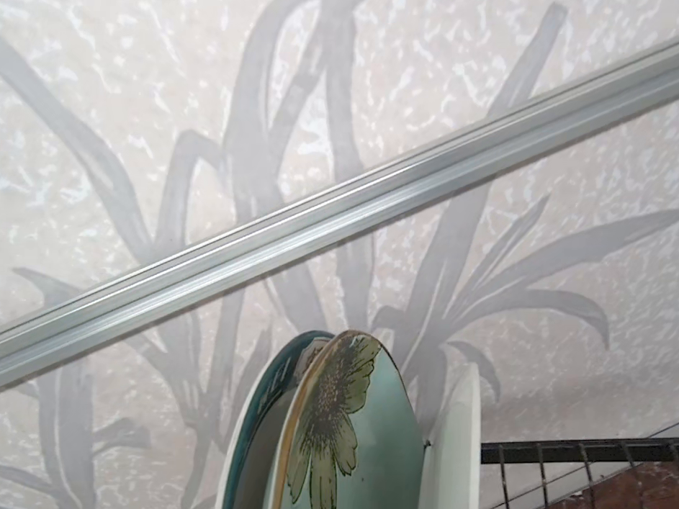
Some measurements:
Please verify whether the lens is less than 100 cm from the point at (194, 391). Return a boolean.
True
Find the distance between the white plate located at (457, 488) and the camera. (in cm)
Approximately 15.5 cm.
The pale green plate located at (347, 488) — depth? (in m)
Approximately 0.223 m.
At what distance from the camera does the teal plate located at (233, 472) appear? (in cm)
Approximately 15.4 cm.
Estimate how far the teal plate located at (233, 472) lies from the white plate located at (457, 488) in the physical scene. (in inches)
Approximately 3.0 in.
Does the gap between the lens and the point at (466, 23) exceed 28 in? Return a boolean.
False
